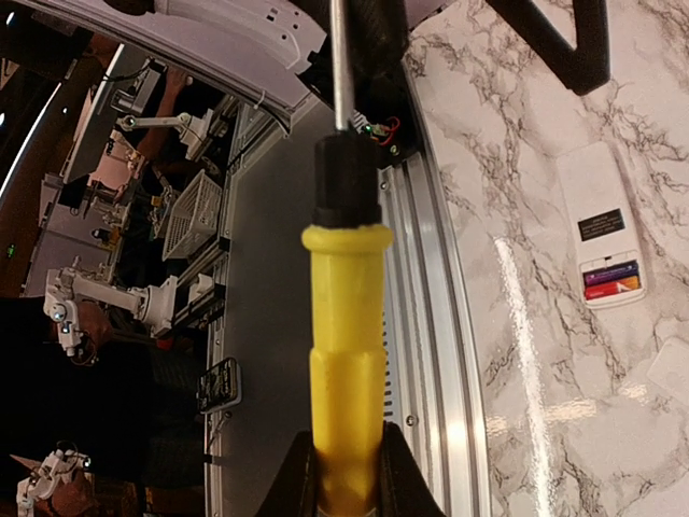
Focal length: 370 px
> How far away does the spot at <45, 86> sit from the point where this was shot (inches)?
141.6 inches
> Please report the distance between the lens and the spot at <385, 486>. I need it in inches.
2.7 inches
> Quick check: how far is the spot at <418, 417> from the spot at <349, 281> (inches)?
11.9 inches
